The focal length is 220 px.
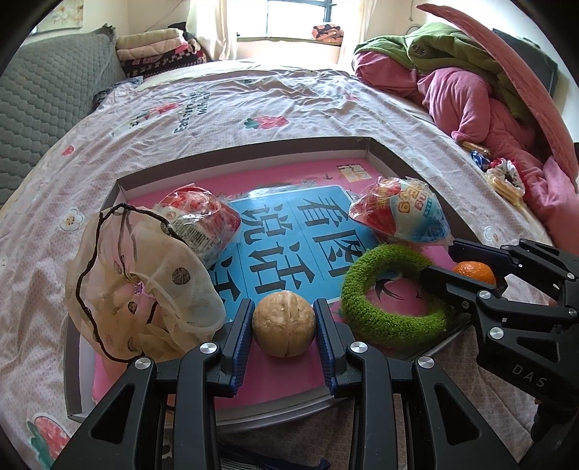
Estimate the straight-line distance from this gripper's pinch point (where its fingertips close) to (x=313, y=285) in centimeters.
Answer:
2.5

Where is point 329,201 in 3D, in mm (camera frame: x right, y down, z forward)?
(40, -43, 199)

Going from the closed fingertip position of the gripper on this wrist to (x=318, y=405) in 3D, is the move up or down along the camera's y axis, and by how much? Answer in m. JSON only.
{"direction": "down", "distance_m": 0.031}

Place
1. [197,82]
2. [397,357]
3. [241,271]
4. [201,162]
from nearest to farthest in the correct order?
[397,357]
[241,271]
[201,162]
[197,82]

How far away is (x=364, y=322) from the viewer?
10.9 cm

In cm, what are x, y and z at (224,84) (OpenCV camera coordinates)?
(-16.8, -44.7, 47.5)

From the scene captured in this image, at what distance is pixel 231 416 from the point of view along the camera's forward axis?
0.092 m

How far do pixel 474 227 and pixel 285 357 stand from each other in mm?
252

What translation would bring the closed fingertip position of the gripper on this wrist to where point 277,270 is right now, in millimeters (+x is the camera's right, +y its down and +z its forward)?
(-6, -20, 20)

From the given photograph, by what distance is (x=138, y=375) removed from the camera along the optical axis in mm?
55

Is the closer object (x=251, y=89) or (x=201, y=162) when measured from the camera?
(x=201, y=162)

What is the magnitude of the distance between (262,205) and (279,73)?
649 mm

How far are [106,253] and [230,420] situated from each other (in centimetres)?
10.7

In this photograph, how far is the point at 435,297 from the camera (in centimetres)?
12.2

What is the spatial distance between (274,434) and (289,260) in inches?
4.45

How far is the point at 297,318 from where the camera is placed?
0.102 metres

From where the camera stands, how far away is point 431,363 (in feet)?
0.202

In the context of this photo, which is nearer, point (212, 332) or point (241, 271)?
point (212, 332)

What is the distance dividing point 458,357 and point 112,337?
0.216 metres

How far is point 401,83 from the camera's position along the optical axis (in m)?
0.571

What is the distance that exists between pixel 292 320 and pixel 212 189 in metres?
0.160

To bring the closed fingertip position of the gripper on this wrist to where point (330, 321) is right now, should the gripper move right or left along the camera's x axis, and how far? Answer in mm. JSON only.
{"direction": "right", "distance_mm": 20}

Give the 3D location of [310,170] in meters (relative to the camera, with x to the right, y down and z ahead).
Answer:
(0.026, -0.083, 0.231)

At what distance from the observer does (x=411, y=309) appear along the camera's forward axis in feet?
0.427

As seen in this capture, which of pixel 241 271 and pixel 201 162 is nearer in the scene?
pixel 241 271

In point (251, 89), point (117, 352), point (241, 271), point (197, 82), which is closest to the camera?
point (117, 352)

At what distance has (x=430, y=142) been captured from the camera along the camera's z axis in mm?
328
